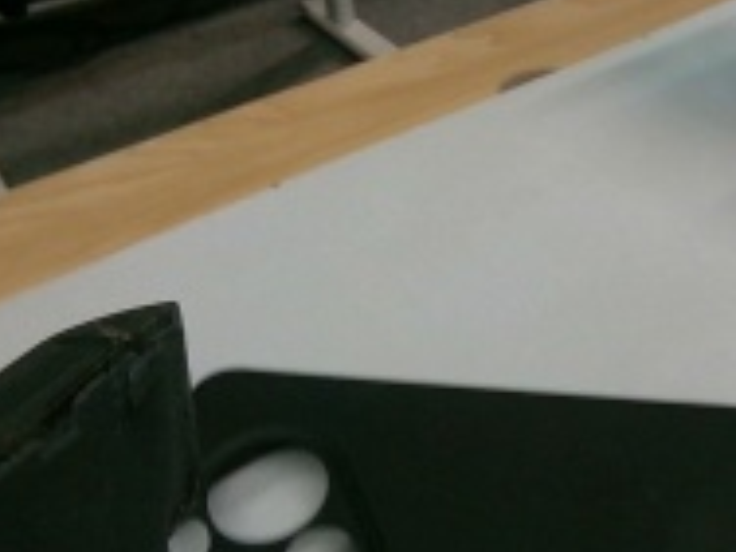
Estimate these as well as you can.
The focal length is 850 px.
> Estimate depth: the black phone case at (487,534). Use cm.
It's about 19.6 centimetres away.
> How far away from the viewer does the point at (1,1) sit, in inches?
Roughly 75.7 inches from the viewpoint.
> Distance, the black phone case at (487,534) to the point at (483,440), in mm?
It's about 27 millimetres.
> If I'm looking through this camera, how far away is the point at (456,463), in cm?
Approximately 21.2 centimetres.
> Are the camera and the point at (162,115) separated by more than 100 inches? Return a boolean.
false
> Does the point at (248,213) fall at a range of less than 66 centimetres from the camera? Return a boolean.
true
